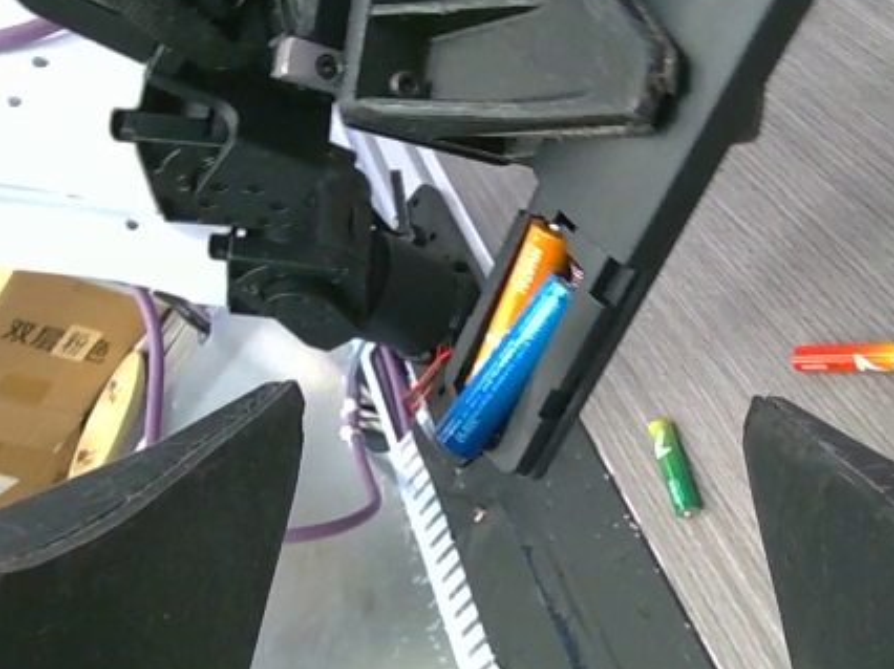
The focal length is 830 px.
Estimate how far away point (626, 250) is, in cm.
14.5
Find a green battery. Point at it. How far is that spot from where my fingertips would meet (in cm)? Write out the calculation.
Where the fingertips would meet: pixel (520, 407), depth ≈ 14.9 cm
Green battery: pixel (685, 495), depth ≈ 34.0 cm
Ahead = object depth − fingertip depth = 34.0 − 14.9 = 19.1 cm
Right of the fingertips ≈ 6.4 cm
Down from the fingertips ≈ 6.0 cm
Straight-line distance = √(ahead² + right² + down²) = √(19.1² + 6.4² + 6.0²) = 21.0 cm
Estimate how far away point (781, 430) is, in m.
0.13
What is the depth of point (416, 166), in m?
0.58
